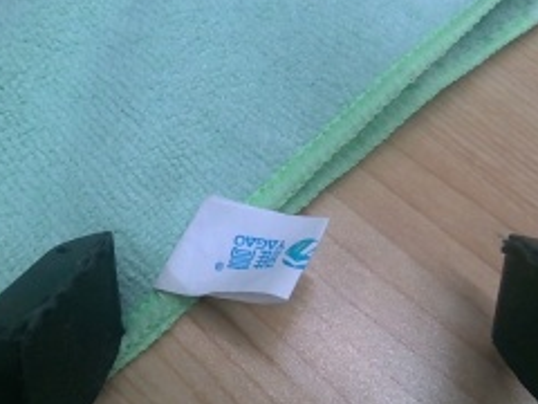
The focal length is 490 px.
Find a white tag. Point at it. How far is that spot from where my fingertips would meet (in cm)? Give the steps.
Where the fingertips would meet: at (304, 270), depth ~ 11.2 cm
White tag: at (245, 250), depth ~ 9.2 cm
Forward = object depth - fingertip depth = 9.2 - 11.2 = -2.0 cm
Right of the fingertips ~ -1.3 cm
Down from the fingertips ~ -0.5 cm
Distance = sqrt(forward**2 + right**2 + down**2) = sqrt((-2.0)**2 + (-1.3)**2 + (-0.5)**2) = 2.4 cm
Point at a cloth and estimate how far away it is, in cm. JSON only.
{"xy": [113, 93], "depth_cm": 12.6}
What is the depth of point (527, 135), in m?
0.13
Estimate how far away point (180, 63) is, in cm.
12.9
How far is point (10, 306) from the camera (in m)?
0.07
